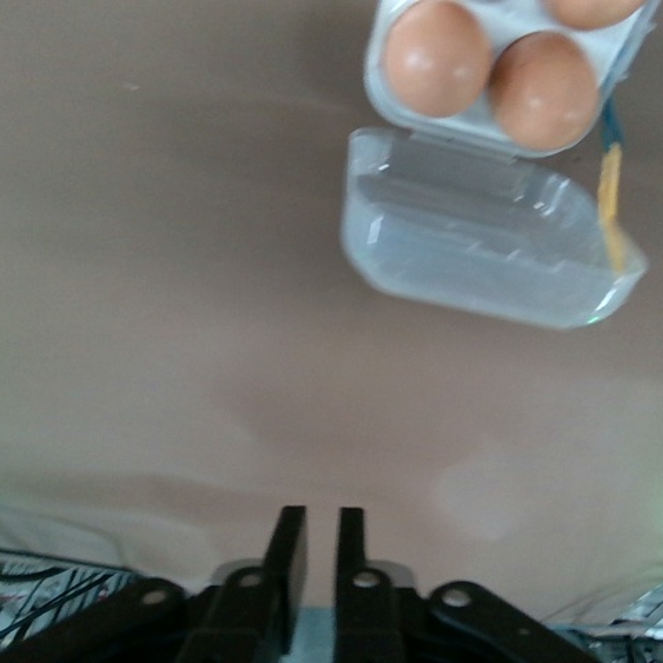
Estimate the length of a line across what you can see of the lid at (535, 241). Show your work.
Physical span ≈ 10.0 cm
Endpoints: (345, 202), (645, 264)
Span in pixels = √((645 - 345)² + (264 - 202)²) = 306 px
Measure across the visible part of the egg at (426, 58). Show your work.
Physical span ≈ 4.2 cm
Endpoints: (383, 58), (492, 58)
Span in pixels = 492 - 383 = 109 px
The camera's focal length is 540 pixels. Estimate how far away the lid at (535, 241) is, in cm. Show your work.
Depth = focal length · physical span / span in pixels = 540 · 10.0 / 306 = 17.6 cm
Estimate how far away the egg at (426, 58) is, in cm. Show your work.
Depth = focal length · physical span / span in pixels = 540 · 4.2 / 109 = 20.8 cm
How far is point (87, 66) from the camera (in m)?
0.250
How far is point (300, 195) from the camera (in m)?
0.294
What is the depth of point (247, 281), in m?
0.334
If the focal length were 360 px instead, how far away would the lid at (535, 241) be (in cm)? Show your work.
Depth = focal length · physical span / span in pixels = 360 · 10.0 / 306 = 11.8 cm
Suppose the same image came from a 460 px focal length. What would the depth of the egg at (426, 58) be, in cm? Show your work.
Depth = focal length · physical span / span in pixels = 460 · 4.2 / 109 = 17.7 cm
